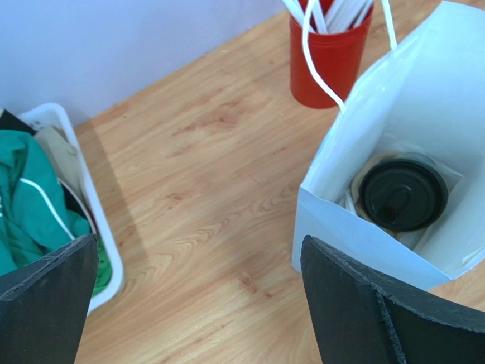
With the gripper as reference, the white bag at (442, 70) sits to the right.
